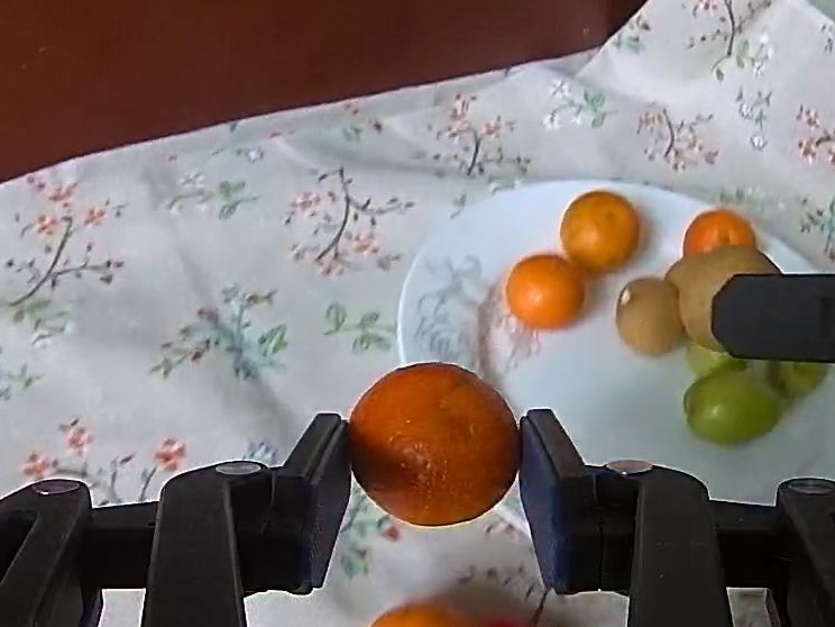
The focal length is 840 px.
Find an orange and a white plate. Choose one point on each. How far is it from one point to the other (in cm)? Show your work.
Orange: at (436, 439), depth ≈ 14.4 cm
White plate: at (616, 399), depth ≈ 30.0 cm
Gap across the image ≈ 7.0 cm
Depth gap = 30.0 - 14.4 = 15.6 cm
Straight-line distance = sqrt(gap across the image^2 + depth gap^2) = sqrt(7.0^2 + 15.6^2) = 17.1 cm
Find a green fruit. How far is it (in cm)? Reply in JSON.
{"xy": [734, 405], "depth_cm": 27.7}
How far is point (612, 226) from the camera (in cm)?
33.6
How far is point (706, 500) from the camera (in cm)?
9.7
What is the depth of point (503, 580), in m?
0.24
